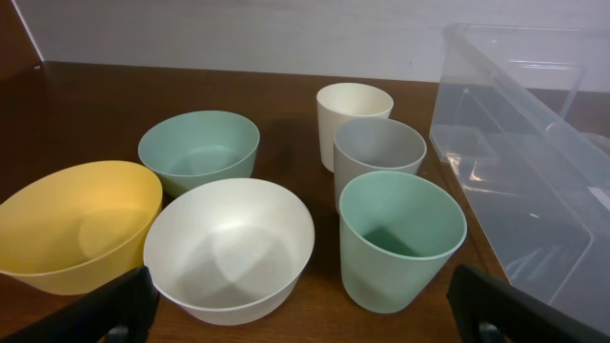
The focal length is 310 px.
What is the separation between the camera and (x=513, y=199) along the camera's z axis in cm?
23.5

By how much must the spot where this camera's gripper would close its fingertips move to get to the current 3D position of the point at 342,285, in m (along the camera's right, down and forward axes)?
(0.029, 0.056, 0.150)

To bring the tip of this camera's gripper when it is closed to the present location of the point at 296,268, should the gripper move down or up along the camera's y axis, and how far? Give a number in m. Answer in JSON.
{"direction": "down", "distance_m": 0.038}

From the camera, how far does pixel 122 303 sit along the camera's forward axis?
0.257ft

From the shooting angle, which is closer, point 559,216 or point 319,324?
point 559,216

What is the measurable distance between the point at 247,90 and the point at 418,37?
12.18 inches

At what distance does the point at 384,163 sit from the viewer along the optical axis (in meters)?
0.30

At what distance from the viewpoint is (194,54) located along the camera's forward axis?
577mm

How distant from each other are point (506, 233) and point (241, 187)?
0.22m

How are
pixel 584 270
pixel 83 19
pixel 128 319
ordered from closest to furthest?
1. pixel 128 319
2. pixel 584 270
3. pixel 83 19

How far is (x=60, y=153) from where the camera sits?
36.7cm

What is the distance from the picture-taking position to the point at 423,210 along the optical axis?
22.6 cm

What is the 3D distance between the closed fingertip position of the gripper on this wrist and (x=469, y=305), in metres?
0.05

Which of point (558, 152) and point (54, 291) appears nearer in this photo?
point (558, 152)

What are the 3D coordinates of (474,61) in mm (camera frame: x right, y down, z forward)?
(153, -102, 281)

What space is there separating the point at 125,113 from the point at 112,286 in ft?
1.45

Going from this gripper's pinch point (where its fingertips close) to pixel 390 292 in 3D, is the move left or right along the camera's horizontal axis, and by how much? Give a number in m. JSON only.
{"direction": "right", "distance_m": 0.054}

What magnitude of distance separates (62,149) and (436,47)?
22.92 inches

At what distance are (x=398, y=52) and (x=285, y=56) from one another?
0.20 meters

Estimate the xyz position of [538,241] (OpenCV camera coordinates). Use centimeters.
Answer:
(15.7, 4.7, 20.7)

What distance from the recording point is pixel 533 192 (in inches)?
8.19

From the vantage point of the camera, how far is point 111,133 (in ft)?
1.33

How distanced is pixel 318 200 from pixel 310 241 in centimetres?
10.0

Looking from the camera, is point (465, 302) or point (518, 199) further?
point (518, 199)

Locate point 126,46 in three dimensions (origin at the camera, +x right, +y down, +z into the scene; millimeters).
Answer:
(-339, -237, 576)

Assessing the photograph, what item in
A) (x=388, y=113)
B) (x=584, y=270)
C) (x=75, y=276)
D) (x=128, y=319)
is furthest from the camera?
(x=388, y=113)

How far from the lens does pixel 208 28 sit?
0.55 metres
